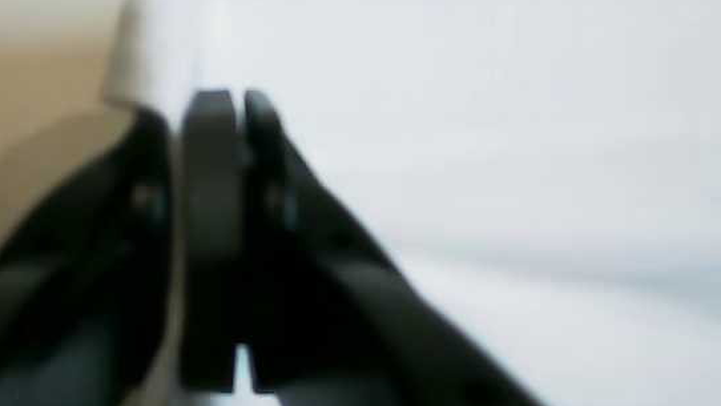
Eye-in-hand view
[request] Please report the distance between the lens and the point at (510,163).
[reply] Close to 17.7 cm.
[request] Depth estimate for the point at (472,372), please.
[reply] Roughly 7.2 cm.
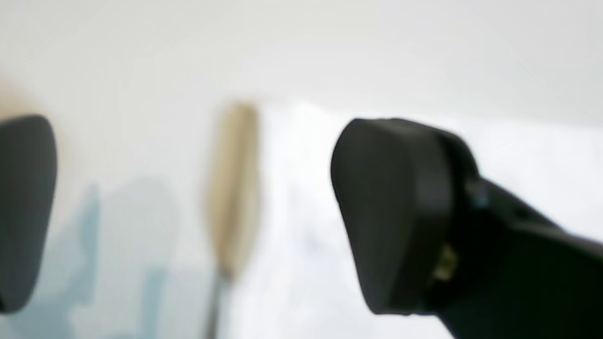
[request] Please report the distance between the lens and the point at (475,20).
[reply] Close to 23.4 cm.
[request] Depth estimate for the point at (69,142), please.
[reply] Roughly 17.0 cm.
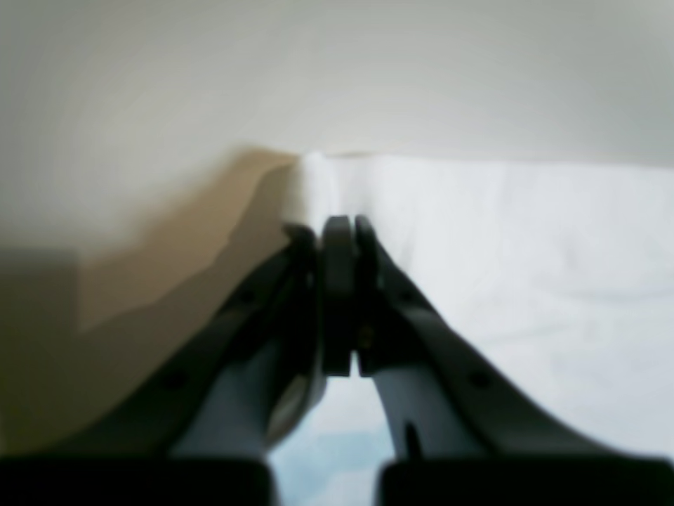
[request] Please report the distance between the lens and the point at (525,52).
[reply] Close to 13.9 cm.
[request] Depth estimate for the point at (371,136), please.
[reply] Roughly 12.8 cm.
